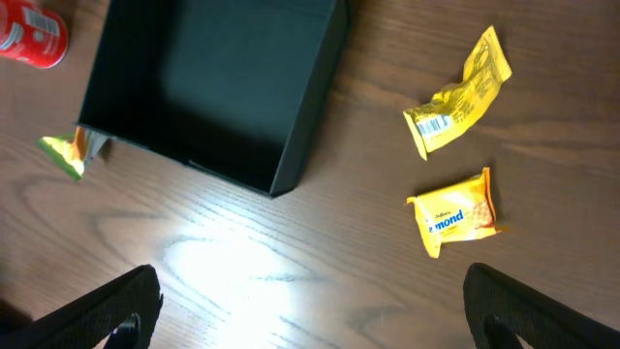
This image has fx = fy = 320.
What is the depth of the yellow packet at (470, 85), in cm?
27.9
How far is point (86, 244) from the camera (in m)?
0.379
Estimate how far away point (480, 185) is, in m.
0.275
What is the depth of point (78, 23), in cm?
36.9
